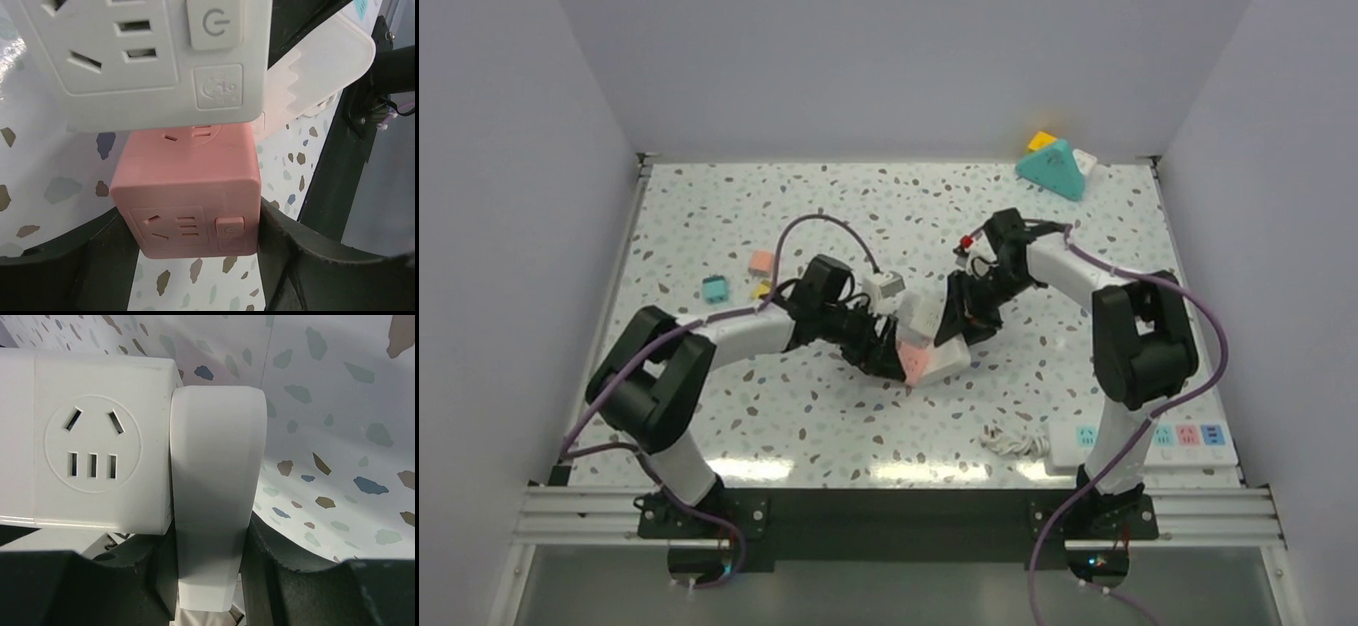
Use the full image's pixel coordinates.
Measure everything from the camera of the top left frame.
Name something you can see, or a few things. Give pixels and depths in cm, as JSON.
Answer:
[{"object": "pink socket cube", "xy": [188, 194], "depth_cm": 9.5}, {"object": "white socket block", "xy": [142, 58], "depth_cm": 6.4}]

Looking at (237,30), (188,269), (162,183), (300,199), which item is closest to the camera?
(237,30)

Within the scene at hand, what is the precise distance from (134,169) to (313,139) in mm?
270

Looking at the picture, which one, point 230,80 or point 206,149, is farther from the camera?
point 206,149

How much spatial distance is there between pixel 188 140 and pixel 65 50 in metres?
0.055

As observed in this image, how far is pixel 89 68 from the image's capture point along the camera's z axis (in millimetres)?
65

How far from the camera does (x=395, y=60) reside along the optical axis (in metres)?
0.346

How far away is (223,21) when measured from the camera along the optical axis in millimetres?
57

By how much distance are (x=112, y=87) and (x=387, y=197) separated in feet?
1.809

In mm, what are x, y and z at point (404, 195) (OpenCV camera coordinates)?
(417, 82, 541)

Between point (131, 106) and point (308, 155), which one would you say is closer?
point (131, 106)

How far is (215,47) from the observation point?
0.061m

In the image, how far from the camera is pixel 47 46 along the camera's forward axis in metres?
0.061

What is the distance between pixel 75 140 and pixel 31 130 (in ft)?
0.075

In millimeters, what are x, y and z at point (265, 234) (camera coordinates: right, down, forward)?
(23, 33, 108)

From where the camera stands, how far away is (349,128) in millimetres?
366

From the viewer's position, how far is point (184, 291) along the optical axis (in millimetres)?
207

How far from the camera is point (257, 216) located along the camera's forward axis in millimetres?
105
